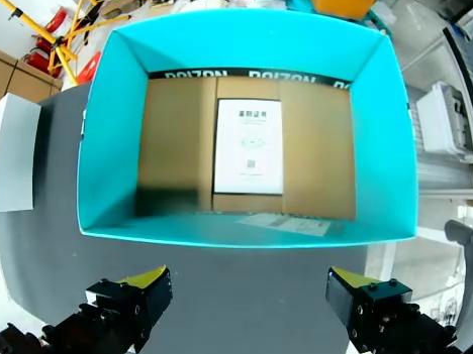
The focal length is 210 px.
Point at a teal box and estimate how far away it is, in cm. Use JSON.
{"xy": [230, 39], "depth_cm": 24.9}
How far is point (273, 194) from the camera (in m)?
0.35
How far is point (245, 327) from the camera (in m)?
0.35
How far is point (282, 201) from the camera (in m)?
0.35
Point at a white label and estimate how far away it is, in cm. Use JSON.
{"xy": [250, 143], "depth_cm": 34.6}
